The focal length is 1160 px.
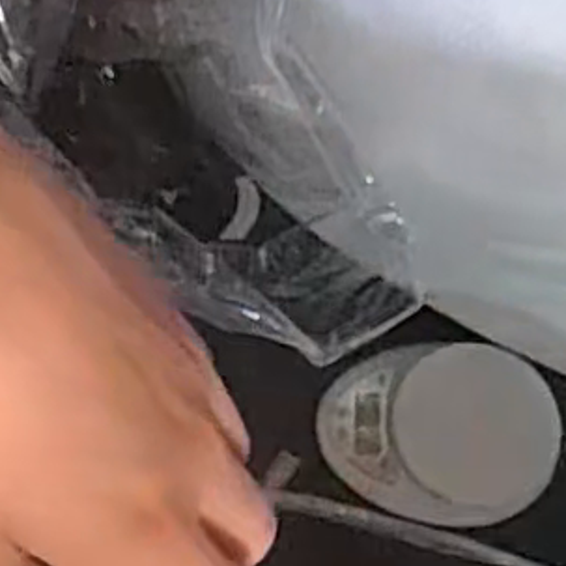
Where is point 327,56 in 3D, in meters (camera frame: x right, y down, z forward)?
(0.019, -0.100, 0.524)

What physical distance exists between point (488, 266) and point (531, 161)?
9.8cm

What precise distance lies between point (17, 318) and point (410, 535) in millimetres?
593

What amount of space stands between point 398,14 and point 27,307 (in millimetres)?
330

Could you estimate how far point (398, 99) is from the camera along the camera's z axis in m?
0.546

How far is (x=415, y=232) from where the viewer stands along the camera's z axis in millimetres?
639

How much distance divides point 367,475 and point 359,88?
0.309 m

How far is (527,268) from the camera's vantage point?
640mm

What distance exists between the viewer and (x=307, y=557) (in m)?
0.743

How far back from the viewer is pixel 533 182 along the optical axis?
0.577 meters

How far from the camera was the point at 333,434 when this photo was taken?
769mm

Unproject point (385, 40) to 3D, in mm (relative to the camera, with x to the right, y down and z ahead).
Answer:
(43, -104, 509)

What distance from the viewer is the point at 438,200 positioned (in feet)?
1.996

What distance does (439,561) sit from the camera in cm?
75.1

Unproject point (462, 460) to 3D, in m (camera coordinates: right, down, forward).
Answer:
(0.116, 0.116, 0.762)

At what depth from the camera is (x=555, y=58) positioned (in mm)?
501

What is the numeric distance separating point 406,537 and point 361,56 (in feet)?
1.173

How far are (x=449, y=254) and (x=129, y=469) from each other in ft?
1.448
